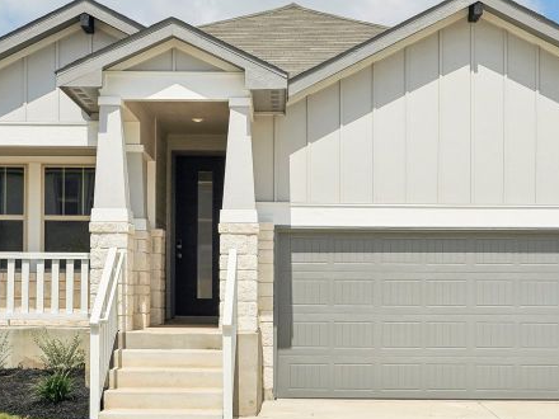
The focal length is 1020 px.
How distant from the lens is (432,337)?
485 inches

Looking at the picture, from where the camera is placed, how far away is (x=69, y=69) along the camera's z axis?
10.9 meters

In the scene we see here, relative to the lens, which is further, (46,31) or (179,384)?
(46,31)

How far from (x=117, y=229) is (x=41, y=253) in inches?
96.0

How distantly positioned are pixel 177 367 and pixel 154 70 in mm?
3197

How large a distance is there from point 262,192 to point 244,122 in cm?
129

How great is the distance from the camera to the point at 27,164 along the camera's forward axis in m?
13.7

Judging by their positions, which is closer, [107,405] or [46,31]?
[107,405]

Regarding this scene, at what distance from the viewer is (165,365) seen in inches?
423

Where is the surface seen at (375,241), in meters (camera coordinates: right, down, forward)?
(1.15, 0.39, 12.33)

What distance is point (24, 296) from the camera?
39.9 ft

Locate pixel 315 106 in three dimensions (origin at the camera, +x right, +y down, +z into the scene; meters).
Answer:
(0.43, -1.23, 12.16)

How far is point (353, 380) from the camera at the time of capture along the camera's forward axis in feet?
40.3

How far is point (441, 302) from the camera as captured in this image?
12353 mm

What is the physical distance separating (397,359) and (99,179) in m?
4.16

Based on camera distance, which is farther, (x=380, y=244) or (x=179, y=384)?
(x=380, y=244)

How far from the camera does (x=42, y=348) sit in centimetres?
1160

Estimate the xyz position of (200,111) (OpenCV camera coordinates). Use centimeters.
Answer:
(-95, -118, 1224)

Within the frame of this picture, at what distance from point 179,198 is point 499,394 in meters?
5.04

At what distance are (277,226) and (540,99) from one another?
11.4ft

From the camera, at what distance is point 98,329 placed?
970 centimetres
